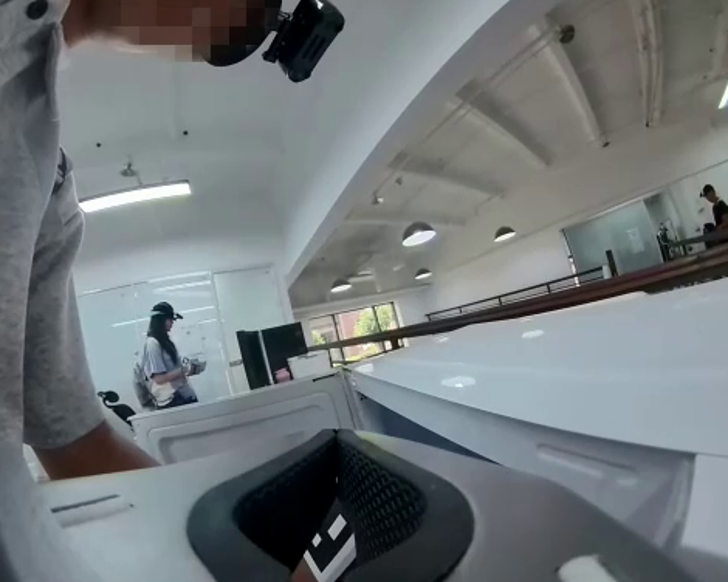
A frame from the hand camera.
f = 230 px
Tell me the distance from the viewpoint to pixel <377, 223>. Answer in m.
5.262 m
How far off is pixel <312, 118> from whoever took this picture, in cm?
208.4 cm
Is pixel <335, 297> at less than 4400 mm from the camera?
no
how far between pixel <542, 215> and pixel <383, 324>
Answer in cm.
485.6 cm
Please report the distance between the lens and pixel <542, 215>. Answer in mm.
4766 mm
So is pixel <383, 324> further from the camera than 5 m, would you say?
yes
